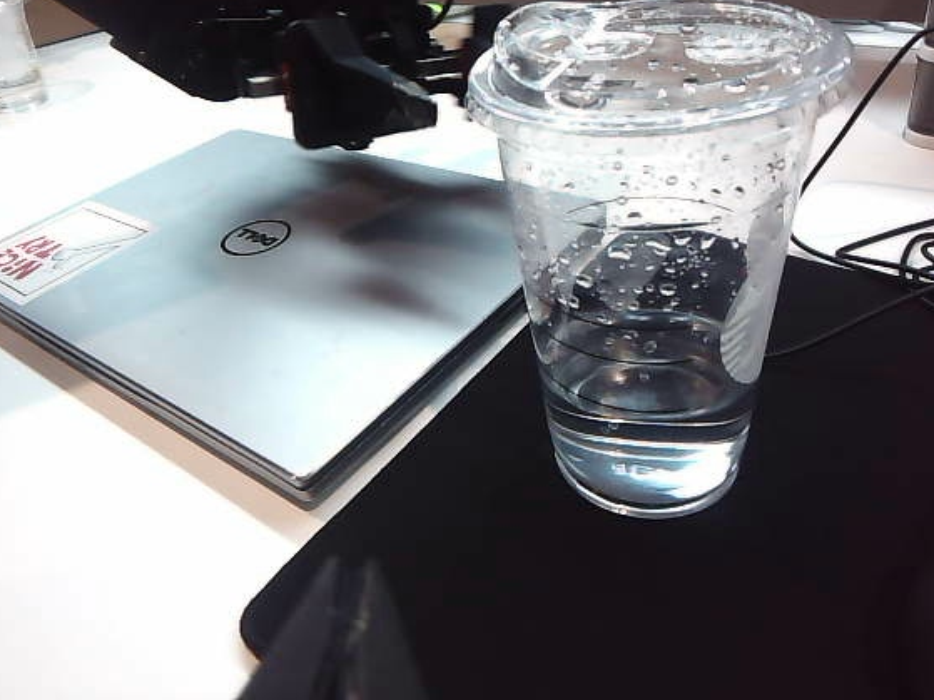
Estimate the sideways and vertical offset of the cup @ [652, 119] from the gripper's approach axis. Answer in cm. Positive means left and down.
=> (-5.7, -2.8)
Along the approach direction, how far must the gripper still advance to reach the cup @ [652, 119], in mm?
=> 102
